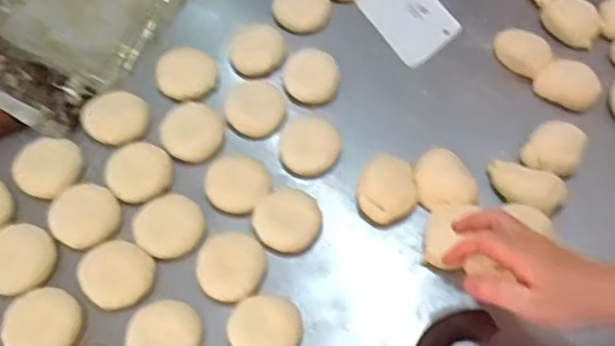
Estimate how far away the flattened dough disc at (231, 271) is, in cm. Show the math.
Edges: (195, 267), (266, 267)
Actual span ≈ 7.2 cm
Apparent span = 266 - 195 = 71 px
Focal length ≈ 590 px
Distance from the camera = focal length * actual span / apparent span = 590 * 7.2 / 71 = 59.8 cm
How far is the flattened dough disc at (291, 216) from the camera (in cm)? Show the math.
Edges: (251, 220), (322, 220)
Actual span ≈ 7.6 cm
Apparent span = 322 - 251 = 71 px
Distance from the camera = focal length * actual span / apparent span = 590 * 7.6 / 71 = 63.2 cm
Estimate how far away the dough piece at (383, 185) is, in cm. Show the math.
Edges: (386, 153), (386, 226)
Actual span ≈ 8.0 cm
Apparent span = 226 - 153 = 73 px
Distance from the camera = focal length * actual span / apparent span = 590 * 8.0 / 73 = 64.7 cm
